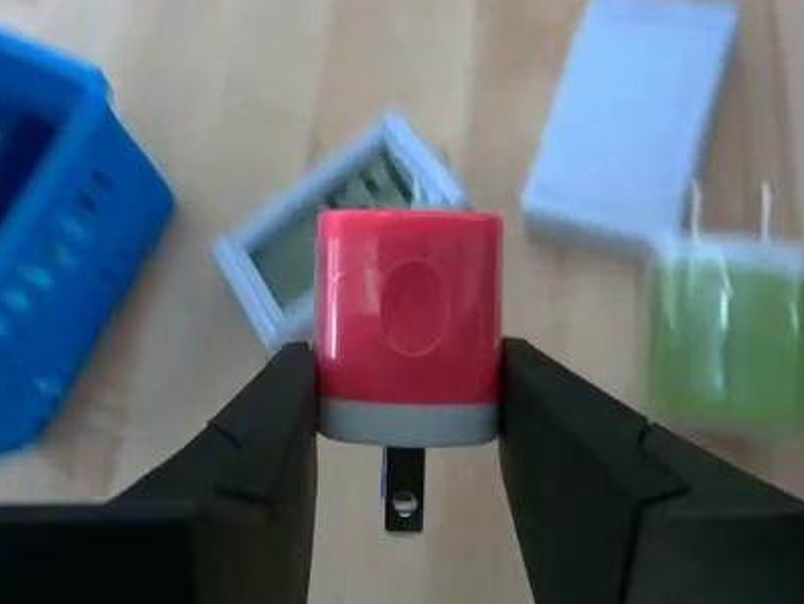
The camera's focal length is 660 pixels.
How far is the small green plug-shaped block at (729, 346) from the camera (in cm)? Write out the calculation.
Real size ≈ 3.5 cm
Edge pixels: (726, 430), (734, 237)
Size in the image = √((734 - 726)² + (430 - 237)²) = 193 px
Depth = focal length × real size / size in the image = 660 × 3.5 / 193 = 12.0 cm
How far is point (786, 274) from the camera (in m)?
0.115
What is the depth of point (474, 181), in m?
0.172
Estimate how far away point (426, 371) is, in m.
0.092
